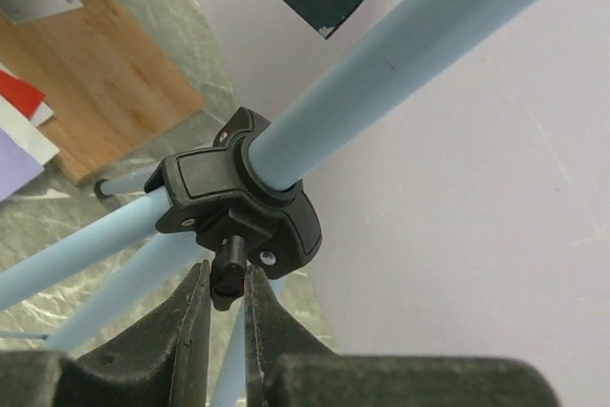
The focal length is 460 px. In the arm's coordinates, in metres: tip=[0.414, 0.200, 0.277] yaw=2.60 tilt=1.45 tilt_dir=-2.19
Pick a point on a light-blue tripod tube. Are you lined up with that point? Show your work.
Light-blue tripod tube: at (460, 3)
Going straight down, the gripper lands at: (28, 403)
Gap right in the image ≈ -0.006 m (measured parallel to the ground, though from here the point appears right of the landing spot)
Gap up in the image ≈ 0.024 m
Image right, in the arm's axes = (cos(yaw), sin(yaw)) = (cos(2.60), sin(2.60)) = (-0.857, 0.516)
Image up, in the arm's axes = (-sin(yaw), cos(yaw)) = (-0.516, -0.857)
Move = gap right × image right + gap up × image up = -0.006 × (-0.857, 0.516) + 0.024 × (-0.516, -0.857) = (-0.007, -0.024) m
New position = tip + move = (0.414, 0.200) + (-0.007, -0.024) = (0.407, 0.176) m
Length of the move = √((-0.007)² + (-0.024)²) = 0.025 m
Lined up (within 0.02 m)? 0.025 ≥ 0.02, so no
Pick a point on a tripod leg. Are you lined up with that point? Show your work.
Tripod leg: at (124, 228)
Going straight down, the gripper lands at: (28, 403)
Gap right in the image ≈ -0.032 m (measured parallel to the ground, though from here the point appears right of the landing spot)
Gap up in the image ≈ 0.013 m
Image right, in the arm's axes = (cos(yaw), sin(yaw)) = (cos(2.60), sin(2.60)) = (-0.857, 0.516)
Image up, in the arm's axes = (-sin(yaw), cos(yaw)) = (-0.516, -0.857)
Move = gap right × image right + gap up × image up = -0.032 × (-0.857, 0.516) + 0.013 × (-0.516, -0.857) = (0.021, -0.028) m
New position = tip + move = (0.414, 0.200) + (0.021, -0.028) = (0.435, 0.172) m
Length of the move = √(0.021² + (-0.028)²) = 0.035 m
Lined up (within 0.02 m)? 0.035 ≥ 0.02, so no
